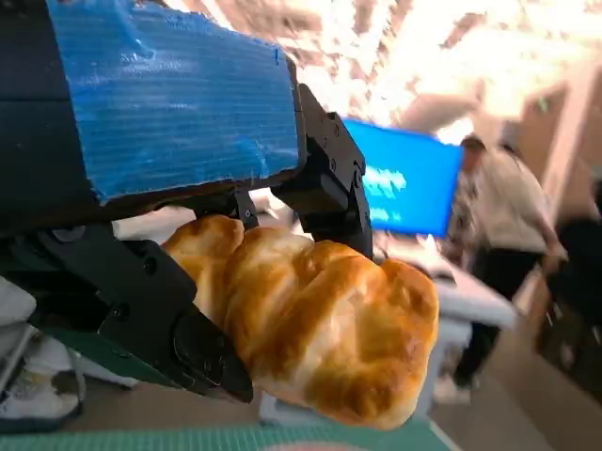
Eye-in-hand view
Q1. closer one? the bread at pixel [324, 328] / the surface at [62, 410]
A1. The bread at pixel [324, 328]

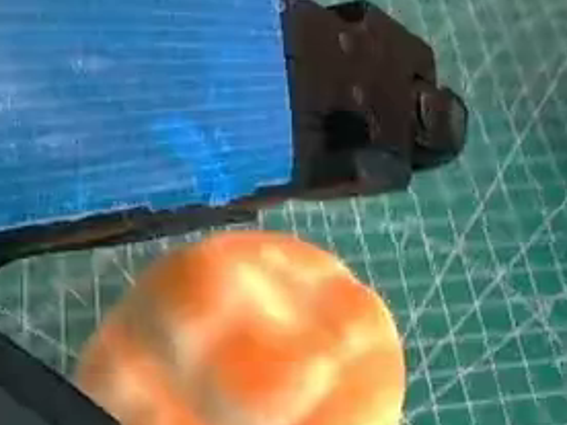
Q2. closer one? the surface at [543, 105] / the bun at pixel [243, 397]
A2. The bun at pixel [243, 397]

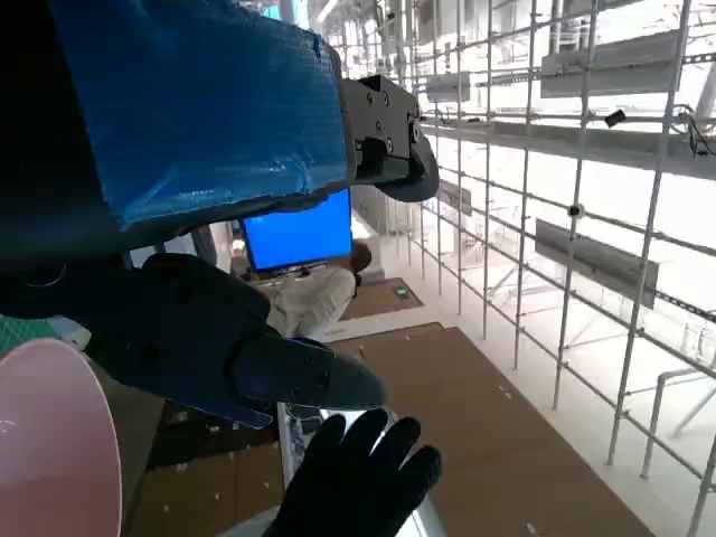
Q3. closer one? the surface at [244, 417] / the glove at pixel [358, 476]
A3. The surface at [244, 417]

